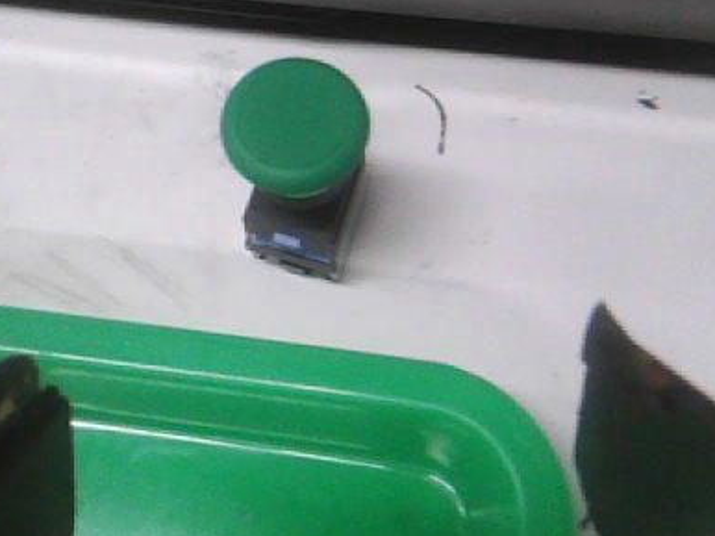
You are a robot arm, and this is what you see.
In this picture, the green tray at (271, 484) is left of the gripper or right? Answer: Left!
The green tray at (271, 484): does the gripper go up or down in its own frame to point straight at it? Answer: Down.
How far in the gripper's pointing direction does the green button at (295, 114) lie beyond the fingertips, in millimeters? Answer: 122 mm.
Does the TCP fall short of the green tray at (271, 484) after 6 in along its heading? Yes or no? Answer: No
